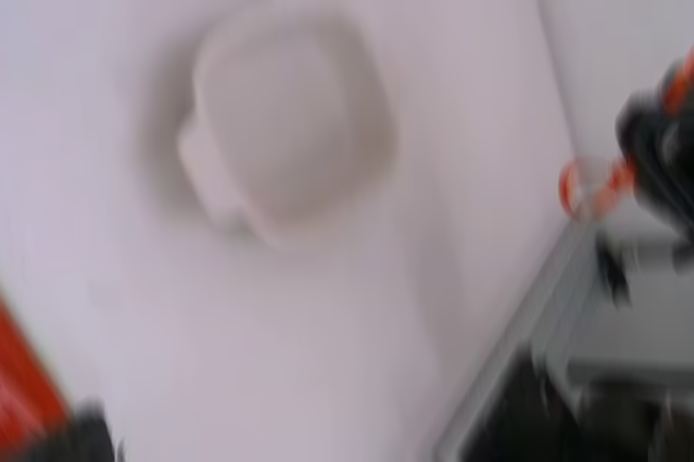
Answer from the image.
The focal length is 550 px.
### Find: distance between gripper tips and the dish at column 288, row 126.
Approximately 0.354 meters

